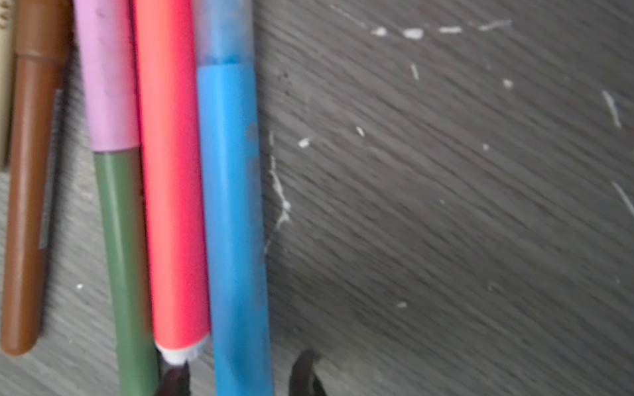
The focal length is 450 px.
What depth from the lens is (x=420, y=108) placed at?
12.1cm

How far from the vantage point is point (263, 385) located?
4.88 inches

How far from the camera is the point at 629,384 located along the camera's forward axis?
0.14 metres

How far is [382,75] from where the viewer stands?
11.9 centimetres

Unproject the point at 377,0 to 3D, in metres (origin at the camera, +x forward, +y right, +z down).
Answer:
(0.115, 0.015, -0.048)

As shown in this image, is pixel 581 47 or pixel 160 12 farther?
pixel 581 47

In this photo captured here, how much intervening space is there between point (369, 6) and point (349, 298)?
0.07 metres

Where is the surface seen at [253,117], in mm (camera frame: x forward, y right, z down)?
(111, -17, -19)

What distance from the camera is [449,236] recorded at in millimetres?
129

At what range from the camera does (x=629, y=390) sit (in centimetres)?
14.0

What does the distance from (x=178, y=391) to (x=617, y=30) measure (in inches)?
5.07

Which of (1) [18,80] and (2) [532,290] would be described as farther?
(2) [532,290]

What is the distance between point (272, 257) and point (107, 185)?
4.9 cm

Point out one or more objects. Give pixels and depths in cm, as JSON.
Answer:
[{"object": "blue pen", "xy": [231, 181], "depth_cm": 11.0}]

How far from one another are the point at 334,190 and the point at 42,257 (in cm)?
8.4

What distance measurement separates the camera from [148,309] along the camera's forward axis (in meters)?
0.12

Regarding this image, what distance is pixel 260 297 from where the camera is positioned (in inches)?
4.72
